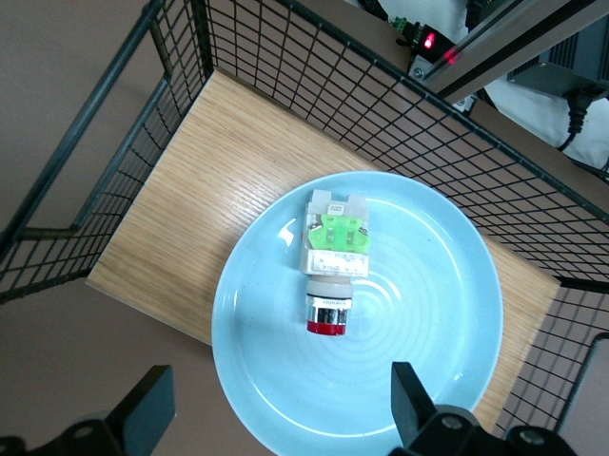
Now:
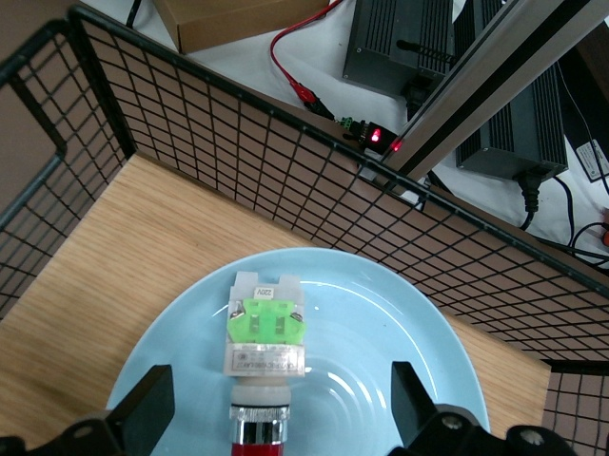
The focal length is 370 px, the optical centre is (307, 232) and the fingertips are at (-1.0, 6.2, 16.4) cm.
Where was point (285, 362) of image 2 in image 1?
[353, 267]
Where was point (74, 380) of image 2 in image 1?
[184, 267]
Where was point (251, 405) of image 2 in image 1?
[323, 296]
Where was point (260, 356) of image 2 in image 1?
[334, 261]
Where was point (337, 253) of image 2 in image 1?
[397, 177]
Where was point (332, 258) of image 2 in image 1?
[392, 181]
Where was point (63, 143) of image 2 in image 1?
[171, 69]
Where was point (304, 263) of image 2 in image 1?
[368, 184]
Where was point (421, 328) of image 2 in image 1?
[459, 244]
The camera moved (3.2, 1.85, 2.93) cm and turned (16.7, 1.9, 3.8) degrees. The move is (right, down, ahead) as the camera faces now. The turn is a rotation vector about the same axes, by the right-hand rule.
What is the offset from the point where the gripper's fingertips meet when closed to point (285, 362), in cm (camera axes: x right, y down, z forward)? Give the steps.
In image 1: (353, 267)
Lens distortion: small
With the camera's turn undone = (353, 267) rotated by (-16.7, -1.9, -3.8) degrees = (350, 379)
Parallax in x = 350 − 285 = 65 px
Pixels from centre = 350 − 307 = 43 px
Depth = (focal length × move right − pixels from centre × move ahead) / parallax = (370 × 3.2 − 43 × 2.93) / 65 = (1184 − 125.99) / 65 = 1058.01 / 65 = 16.3 cm
Right of the camera = (x − centre x) × depth / focal length = (285 − 307) × 16.3 / 370 = -1.0 cm
Down from the camera = (y − centre y) × depth / focal length = (362 − 232) × 16.3 / 370 = 5.7 cm
From the fingertips = (right, down, depth) − fingertips = (-1.0, 5.7, 16.3) − (-1.0, 6.2, 16.4) = (0.0, -0.5, -0.1) cm
If I closed now, would that point be between the fingertips? yes
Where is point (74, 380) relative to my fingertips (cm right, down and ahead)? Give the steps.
In image 1: (184, 267)
Lens distortion: small
With the camera's turn undone = (184, 267) rotated by (-16.7, -1.9, -3.8) degrees = (166, 393)
Parallax in x = 166 − 74 = 92 px
Pixels from centre = 166 − 307 = -141 px
Depth = (focal length × move right − pixels from centre × move ahead) / parallax = (370 × 3.2 − (-141) × 2.93) / 92 = (1184 − (-413.13)) / 92 = 1597.13 / 92 = 17.4 cm
Right of the camera = (x − centre x) × depth / focal length = (74 − 307) × 17.4 / 370 = -11.0 cm
Down from the camera = (y − centre y) × depth / focal length = (380 − 232) × 17.4 / 370 = 7.0 cm
From the fingertips = (right, down, depth) − fingertips = (-11.0, 7.0, 17.4) − (-1.0, 6.2, 16.4) = (-10.0, 0.8, 1.0) cm
If I closed now, would that point be between the fingertips? no
